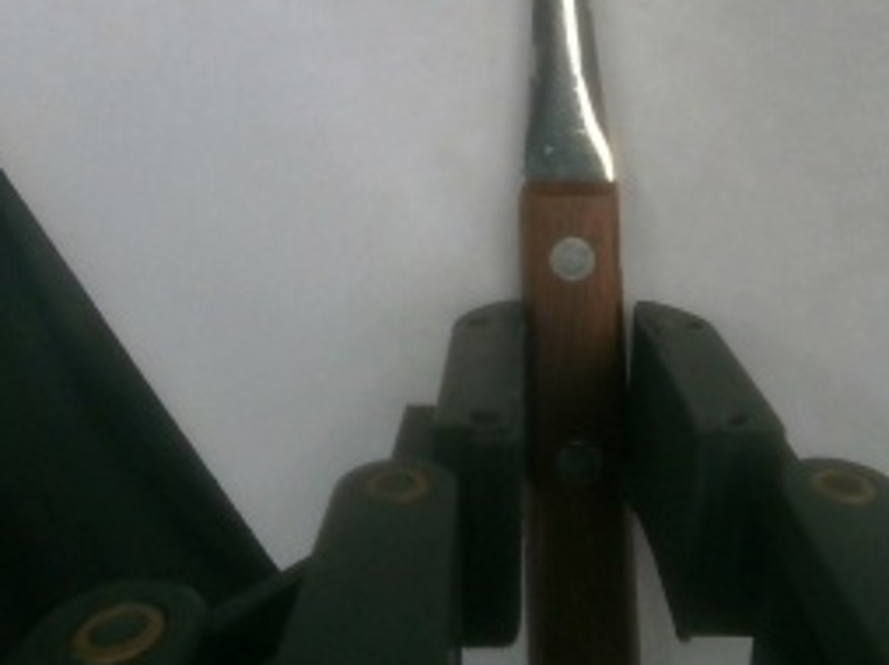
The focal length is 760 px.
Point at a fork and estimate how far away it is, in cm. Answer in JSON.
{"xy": [568, 327], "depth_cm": 8.7}
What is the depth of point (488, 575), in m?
0.07
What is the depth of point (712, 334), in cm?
8.6
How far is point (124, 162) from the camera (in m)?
0.11
